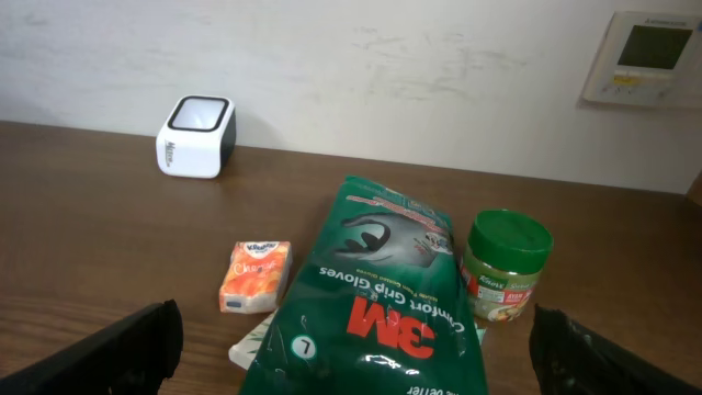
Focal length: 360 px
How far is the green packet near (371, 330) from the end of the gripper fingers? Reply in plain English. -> Distance from the fingertips to the green packet near (371, 330): 137 mm.
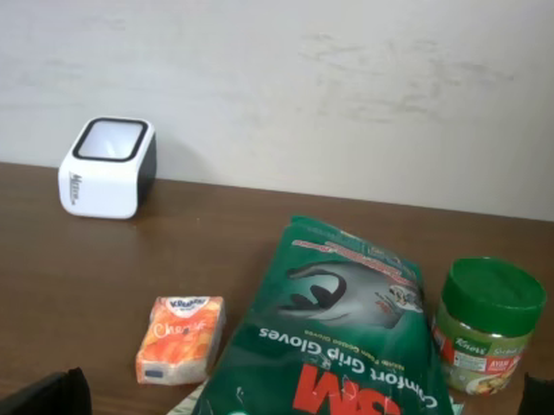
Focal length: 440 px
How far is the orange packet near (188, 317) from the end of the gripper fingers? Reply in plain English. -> Distance from the fingertips to the orange packet near (188, 317): 255 mm.
